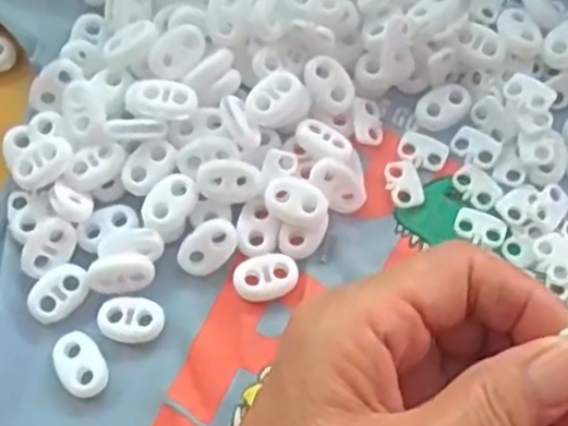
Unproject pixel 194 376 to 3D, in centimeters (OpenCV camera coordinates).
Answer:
(-3.0, 5.6, 27.0)

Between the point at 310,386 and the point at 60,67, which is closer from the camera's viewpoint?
the point at 310,386

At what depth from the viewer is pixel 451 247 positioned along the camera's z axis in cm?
22.0

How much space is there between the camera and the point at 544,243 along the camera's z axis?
279mm

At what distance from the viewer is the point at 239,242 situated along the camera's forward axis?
28.1cm

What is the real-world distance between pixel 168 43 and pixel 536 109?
137mm

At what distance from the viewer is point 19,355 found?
0.272 meters

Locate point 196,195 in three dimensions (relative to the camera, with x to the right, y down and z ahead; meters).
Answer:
(-0.031, -0.006, 0.285)

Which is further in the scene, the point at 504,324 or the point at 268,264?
the point at 268,264

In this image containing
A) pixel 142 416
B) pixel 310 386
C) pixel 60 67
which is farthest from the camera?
pixel 60 67

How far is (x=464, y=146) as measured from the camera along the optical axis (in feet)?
0.971

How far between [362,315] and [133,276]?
0.329 feet

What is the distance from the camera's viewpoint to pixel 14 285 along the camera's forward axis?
0.280 meters

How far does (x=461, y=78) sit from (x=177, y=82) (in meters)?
0.109

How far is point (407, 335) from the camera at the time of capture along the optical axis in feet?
0.697

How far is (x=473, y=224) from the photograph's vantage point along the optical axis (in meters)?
0.284

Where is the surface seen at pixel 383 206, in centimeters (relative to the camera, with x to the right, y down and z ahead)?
(3.7, -0.2, 29.0)

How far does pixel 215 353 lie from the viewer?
27.3 cm

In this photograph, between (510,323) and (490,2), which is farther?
(490,2)

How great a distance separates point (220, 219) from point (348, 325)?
0.294 feet

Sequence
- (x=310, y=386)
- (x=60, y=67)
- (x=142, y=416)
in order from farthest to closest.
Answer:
(x=60, y=67), (x=142, y=416), (x=310, y=386)

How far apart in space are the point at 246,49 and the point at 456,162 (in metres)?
0.089
